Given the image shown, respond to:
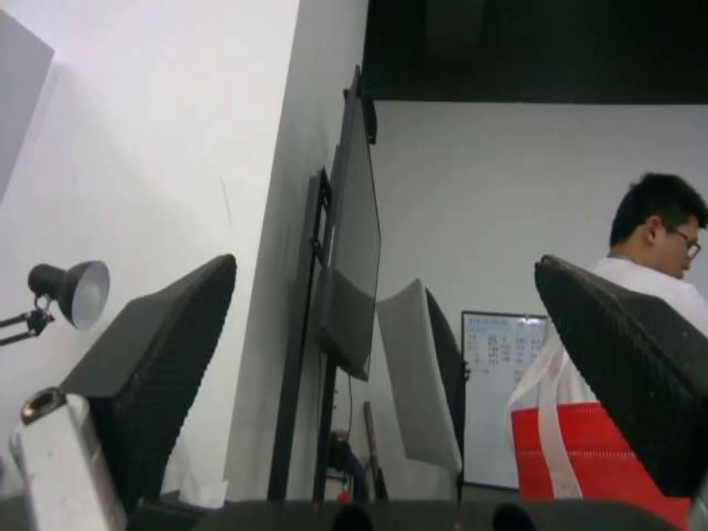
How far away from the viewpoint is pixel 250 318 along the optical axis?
93.5 centimetres

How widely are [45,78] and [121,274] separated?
0.650 meters

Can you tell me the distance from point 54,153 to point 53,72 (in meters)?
0.253

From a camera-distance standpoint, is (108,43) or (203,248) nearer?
(203,248)

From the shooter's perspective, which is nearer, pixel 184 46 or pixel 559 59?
pixel 184 46

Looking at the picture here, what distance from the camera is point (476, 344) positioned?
2.552 meters

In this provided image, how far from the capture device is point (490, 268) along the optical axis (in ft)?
10.395

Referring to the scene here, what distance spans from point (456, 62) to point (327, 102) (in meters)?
2.278

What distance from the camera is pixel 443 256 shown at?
10.652 ft

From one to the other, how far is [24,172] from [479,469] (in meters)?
2.607

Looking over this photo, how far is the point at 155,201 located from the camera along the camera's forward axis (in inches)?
41.03

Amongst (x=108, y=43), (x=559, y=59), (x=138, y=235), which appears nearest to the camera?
(x=138, y=235)

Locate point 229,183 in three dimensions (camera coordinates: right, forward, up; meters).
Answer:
(-0.367, 1.022, 0.178)

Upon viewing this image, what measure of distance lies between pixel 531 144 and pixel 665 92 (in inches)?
49.17

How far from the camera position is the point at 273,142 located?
103.5 cm

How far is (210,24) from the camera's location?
1.167 meters

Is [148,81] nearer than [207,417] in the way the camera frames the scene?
No

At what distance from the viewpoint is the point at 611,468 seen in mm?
215

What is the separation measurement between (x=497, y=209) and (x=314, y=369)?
98.73 inches

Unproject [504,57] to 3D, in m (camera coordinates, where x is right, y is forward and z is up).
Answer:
(1.407, 3.399, 1.498)

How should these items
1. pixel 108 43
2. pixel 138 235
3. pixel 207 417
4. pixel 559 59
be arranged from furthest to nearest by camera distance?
pixel 559 59, pixel 108 43, pixel 138 235, pixel 207 417

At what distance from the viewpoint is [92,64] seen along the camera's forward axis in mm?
1198

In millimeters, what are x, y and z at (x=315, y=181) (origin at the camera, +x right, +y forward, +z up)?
(-132, 1119, 199)
